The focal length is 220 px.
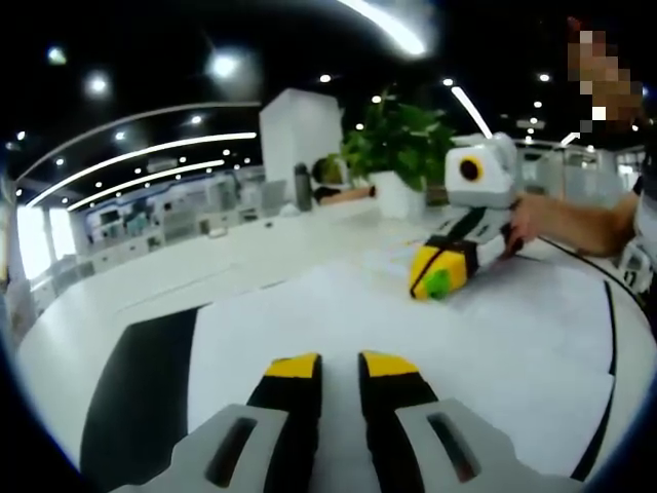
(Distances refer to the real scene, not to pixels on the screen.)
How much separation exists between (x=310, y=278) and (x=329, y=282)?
29 millimetres

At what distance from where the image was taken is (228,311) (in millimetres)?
198

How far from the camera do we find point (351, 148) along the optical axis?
516 millimetres

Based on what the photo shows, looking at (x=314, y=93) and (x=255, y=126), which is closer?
(x=314, y=93)

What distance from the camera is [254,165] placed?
4.936m

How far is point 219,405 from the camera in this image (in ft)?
0.297

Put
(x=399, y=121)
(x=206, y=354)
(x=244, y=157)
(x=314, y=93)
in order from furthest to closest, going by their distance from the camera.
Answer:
(x=244, y=157) → (x=314, y=93) → (x=399, y=121) → (x=206, y=354)

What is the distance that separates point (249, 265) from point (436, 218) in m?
0.445

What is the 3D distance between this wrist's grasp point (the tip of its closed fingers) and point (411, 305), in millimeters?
83

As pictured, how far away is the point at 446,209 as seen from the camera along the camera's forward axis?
61.5cm

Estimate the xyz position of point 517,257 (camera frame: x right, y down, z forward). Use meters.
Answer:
(0.250, 0.008, 0.225)

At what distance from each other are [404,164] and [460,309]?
388 mm

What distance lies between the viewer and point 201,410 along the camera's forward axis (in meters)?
0.084

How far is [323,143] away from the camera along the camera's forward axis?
3076mm

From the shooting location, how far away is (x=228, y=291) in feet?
0.816

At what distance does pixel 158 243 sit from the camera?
1.794m

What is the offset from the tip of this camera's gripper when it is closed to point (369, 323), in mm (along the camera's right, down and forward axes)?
(27, 5, 38)

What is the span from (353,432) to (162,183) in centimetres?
578.4

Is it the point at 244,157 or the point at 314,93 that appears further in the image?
the point at 244,157

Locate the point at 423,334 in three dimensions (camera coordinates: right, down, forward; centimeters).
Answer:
(6.1, 5.8, 13.8)

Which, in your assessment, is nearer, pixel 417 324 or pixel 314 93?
pixel 417 324

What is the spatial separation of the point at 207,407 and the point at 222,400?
11 millimetres

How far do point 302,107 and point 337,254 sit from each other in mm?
3259

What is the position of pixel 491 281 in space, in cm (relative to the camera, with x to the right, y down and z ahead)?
(16.0, 3.2, 18.4)

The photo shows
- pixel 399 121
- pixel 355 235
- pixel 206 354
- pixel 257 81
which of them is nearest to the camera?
pixel 206 354

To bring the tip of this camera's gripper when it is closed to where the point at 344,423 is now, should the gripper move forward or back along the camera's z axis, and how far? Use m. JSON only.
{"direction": "back", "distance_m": 0.042}

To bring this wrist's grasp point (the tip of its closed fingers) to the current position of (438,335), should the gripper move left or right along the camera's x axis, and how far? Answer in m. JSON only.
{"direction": "right", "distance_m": 0.074}
